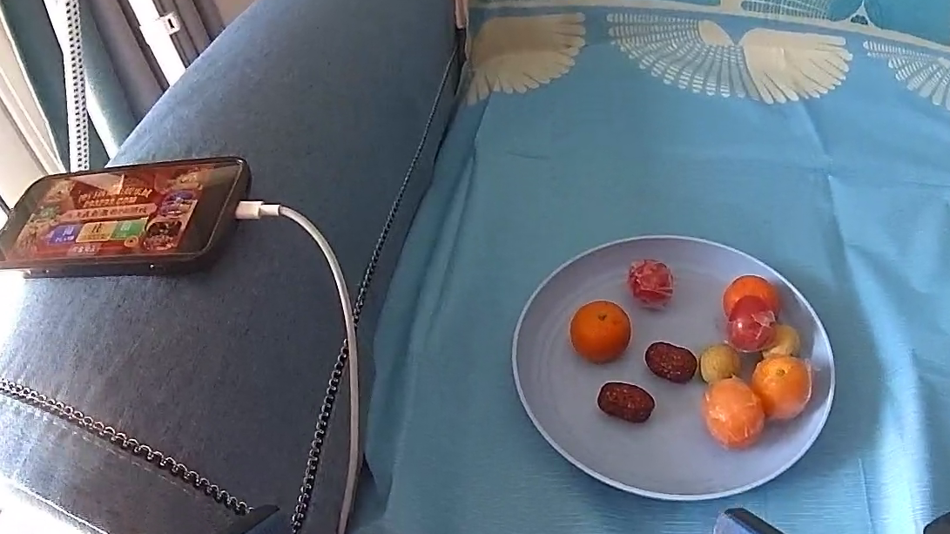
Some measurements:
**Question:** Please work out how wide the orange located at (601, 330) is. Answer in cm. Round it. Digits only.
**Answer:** 4

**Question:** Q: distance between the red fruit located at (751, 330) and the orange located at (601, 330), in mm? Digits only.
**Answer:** 91

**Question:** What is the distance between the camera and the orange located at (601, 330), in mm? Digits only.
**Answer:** 391

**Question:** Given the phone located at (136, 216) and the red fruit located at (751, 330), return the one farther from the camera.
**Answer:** red fruit

